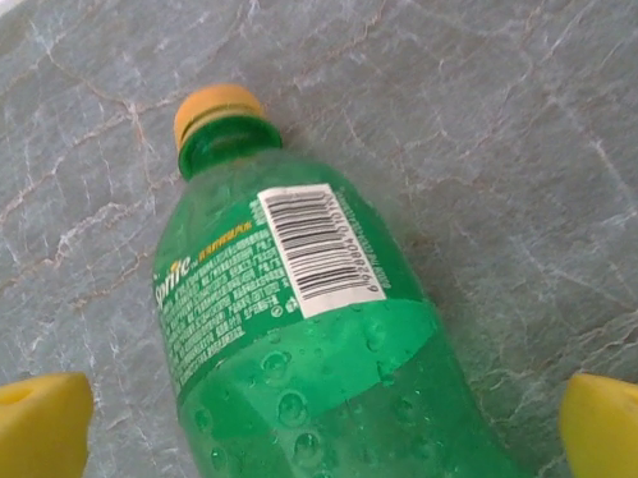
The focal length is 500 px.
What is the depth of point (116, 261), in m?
0.194
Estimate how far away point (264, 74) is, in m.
0.185
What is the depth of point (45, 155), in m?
0.231
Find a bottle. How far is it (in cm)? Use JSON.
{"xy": [325, 403], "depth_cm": 8.2}
